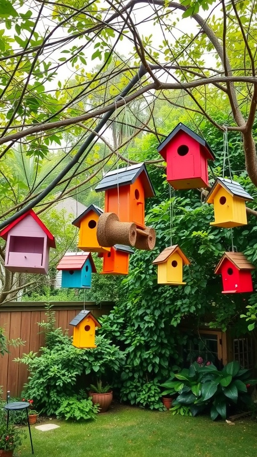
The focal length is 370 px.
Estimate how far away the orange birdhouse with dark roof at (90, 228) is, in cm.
244.9
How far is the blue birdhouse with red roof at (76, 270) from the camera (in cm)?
292.0
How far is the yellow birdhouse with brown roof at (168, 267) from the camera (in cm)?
293.4
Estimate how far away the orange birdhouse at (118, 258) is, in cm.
265.6
